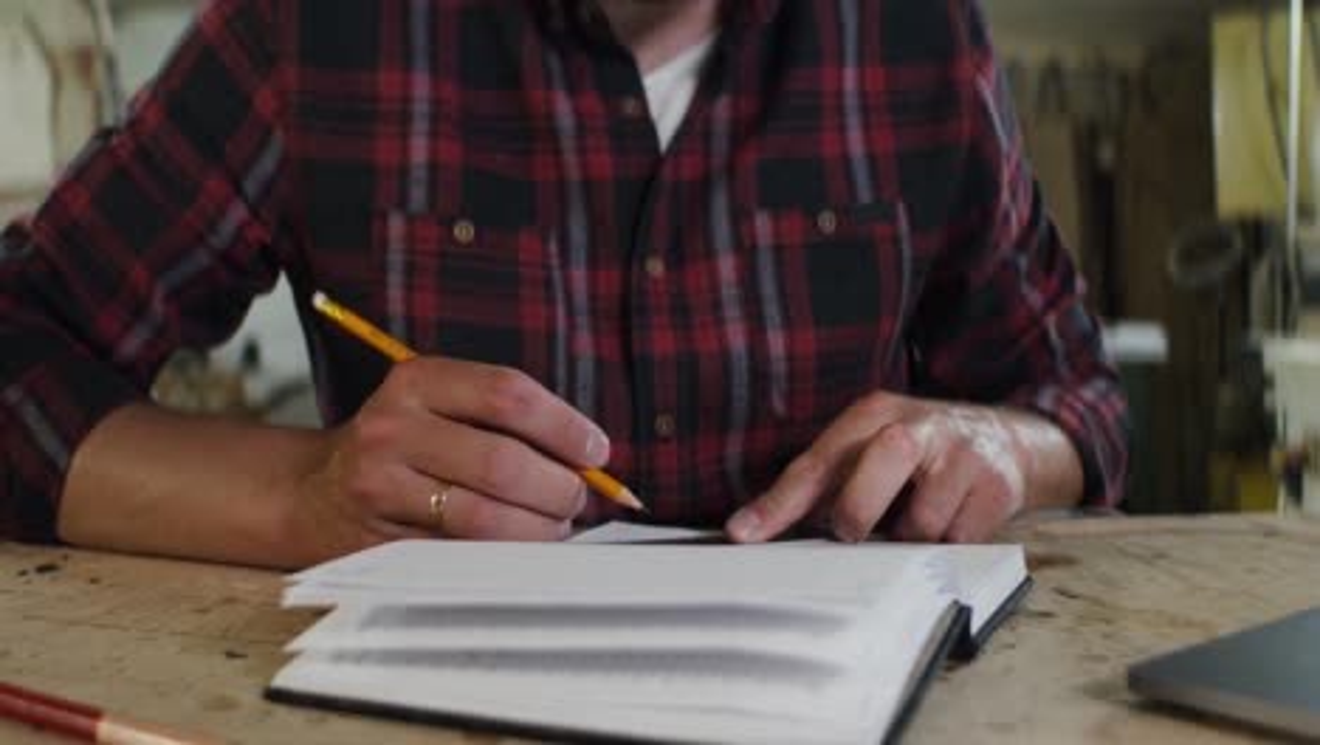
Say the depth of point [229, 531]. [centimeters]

77.8 centimeters

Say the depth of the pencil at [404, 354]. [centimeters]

78.0 centimeters

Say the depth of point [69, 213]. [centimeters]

92.3 centimeters

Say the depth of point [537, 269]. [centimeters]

93.1 centimeters

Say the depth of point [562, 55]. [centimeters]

94.0 centimeters

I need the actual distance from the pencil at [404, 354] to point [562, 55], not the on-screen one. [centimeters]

21.8 centimeters

